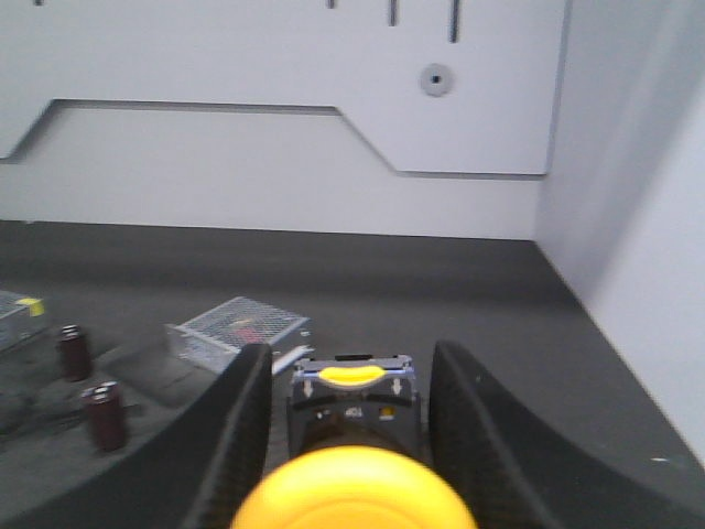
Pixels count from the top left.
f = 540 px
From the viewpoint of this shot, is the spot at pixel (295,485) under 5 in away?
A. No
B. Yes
B.
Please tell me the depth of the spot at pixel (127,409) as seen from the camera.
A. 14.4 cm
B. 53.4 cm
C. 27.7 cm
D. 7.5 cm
B.
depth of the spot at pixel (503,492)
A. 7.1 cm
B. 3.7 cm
A.
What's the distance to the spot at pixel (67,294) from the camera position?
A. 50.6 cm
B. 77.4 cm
B.
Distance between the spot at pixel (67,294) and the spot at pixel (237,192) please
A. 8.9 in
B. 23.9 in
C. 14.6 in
C.
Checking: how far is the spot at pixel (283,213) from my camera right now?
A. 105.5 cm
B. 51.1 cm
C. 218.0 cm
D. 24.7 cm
A.
